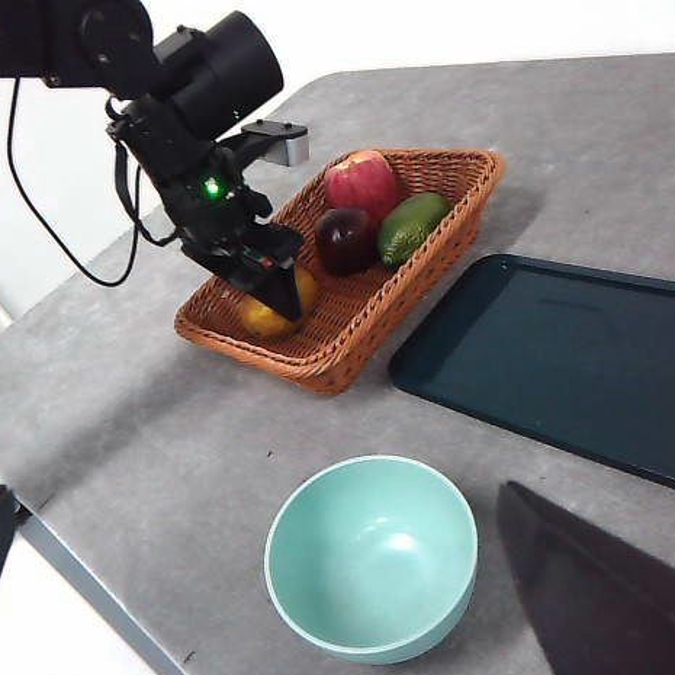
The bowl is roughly 0.116 metres across.
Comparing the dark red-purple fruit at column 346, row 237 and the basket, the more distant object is the dark red-purple fruit.
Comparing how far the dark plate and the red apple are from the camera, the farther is the red apple.
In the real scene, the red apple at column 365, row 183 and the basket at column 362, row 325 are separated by 0.193 metres, point to point.
